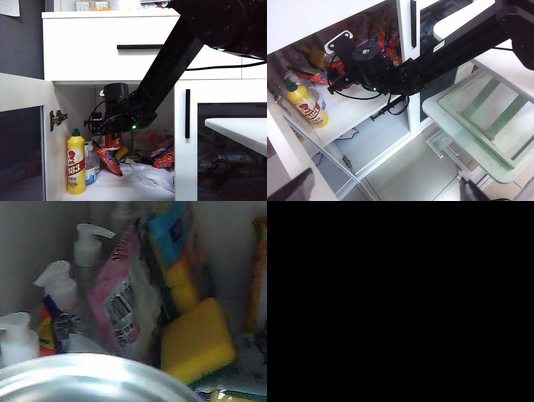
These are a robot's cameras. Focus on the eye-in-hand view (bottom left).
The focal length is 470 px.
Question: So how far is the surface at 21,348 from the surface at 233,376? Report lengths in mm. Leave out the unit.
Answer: 203

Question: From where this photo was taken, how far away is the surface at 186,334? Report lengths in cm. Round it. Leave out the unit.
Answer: 48

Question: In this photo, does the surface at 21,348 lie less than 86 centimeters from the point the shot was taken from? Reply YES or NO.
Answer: YES

